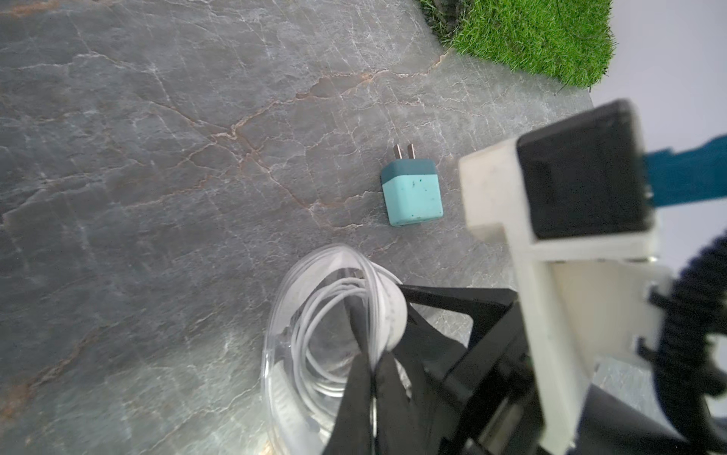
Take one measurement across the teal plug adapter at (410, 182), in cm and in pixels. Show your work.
Physical size ≈ 4.4 cm
Edges: (382, 187), (438, 178)
Size in pixels = √((438 − 382)² + (187 − 178)²) = 57 px
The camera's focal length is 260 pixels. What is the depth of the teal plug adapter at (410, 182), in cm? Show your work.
Depth = focal length × physical size ÷ size in pixels = 260 × 4.4 ÷ 57 = 20.1 cm
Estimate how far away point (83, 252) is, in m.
0.125
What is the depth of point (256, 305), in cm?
15.5
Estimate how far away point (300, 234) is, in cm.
17.5
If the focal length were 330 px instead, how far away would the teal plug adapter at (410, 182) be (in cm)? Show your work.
Depth = focal length × physical size ÷ size in pixels = 330 × 4.4 ÷ 57 = 25.5 cm
